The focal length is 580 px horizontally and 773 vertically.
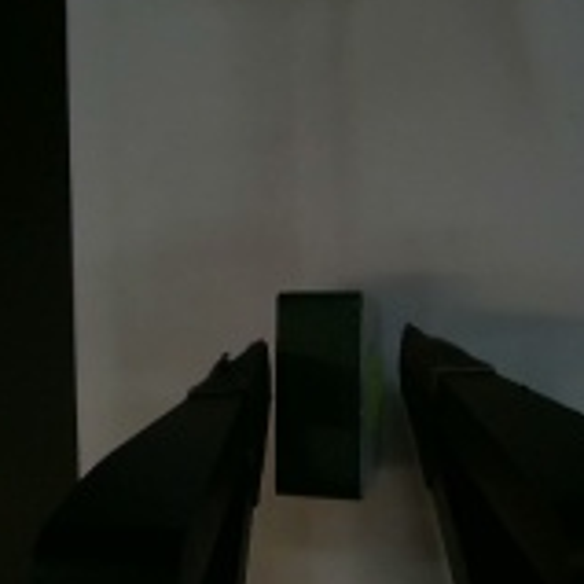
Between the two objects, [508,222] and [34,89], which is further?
[34,89]

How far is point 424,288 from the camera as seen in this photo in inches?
6.59

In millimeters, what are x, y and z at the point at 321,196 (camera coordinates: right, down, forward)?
(9, -22, 177)

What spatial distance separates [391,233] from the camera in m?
0.171

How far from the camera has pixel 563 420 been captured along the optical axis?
3.64 inches

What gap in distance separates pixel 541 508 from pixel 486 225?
0.320 ft

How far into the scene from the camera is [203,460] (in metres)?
0.089

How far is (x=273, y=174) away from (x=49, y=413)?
3.85 inches

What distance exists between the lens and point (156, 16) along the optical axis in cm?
19.6

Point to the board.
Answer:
(534, 163)

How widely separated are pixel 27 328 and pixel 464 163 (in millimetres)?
151

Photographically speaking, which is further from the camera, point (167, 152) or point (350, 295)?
point (167, 152)

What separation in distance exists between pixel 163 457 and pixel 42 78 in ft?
0.509

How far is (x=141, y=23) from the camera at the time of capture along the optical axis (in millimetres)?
198

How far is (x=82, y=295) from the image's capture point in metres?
0.196

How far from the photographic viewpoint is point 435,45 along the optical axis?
171mm

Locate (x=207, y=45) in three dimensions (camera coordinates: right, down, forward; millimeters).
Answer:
(-28, -61, 191)

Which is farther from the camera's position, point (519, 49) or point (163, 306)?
point (163, 306)
